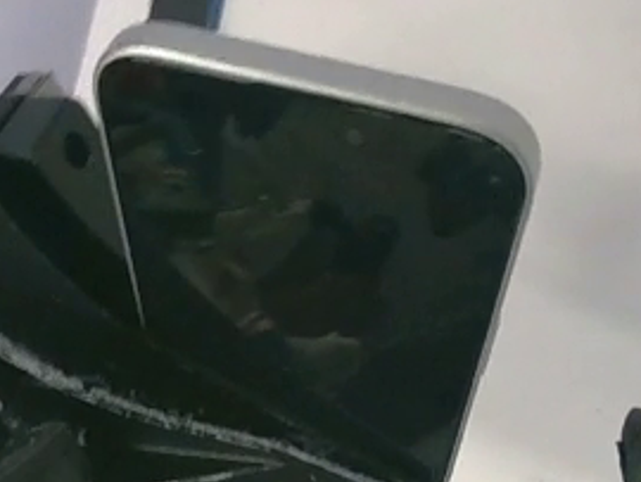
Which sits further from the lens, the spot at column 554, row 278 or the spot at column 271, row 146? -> The spot at column 554, row 278
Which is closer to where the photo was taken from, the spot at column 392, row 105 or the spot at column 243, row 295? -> The spot at column 392, row 105
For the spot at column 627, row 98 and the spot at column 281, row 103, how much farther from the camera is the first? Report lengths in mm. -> Approx. 228mm
